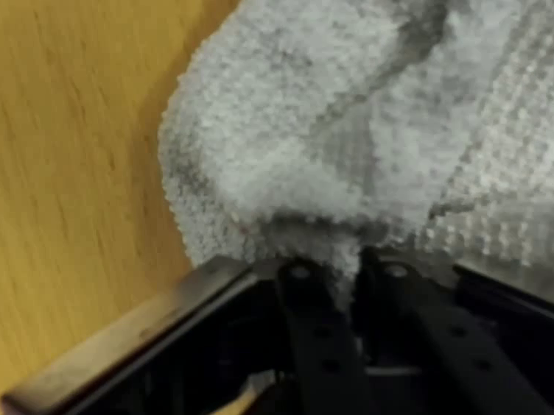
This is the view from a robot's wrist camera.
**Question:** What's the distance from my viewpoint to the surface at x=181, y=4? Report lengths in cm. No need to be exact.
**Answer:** 15 cm.

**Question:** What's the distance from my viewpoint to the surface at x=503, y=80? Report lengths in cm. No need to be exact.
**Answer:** 15 cm.

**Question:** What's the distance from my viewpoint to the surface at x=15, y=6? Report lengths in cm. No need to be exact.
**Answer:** 15 cm.

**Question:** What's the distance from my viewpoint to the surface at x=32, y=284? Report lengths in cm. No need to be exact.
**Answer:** 19 cm.

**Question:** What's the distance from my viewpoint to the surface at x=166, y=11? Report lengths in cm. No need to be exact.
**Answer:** 15 cm.

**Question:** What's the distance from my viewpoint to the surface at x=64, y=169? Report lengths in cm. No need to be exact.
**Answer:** 17 cm.

